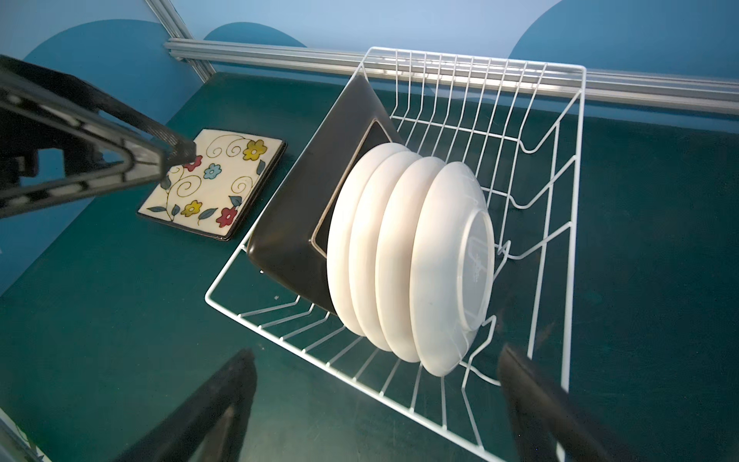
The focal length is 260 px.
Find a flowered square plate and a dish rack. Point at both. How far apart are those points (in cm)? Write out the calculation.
Flowered square plate: pixel (201, 199), depth ~ 47.7 cm
Dish rack: pixel (494, 90), depth ~ 46.1 cm
Difference across the image ~ 56.3 cm
Depth difference = 47.7 - 46.1 = 1.6 cm
Total distance = sqrt(difference across the image**2 + depth difference**2) = sqrt(56.3**2 + 1.6**2) = 56.3 cm
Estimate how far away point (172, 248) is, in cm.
45.3
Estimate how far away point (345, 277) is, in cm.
21.5
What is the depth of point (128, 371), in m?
0.362
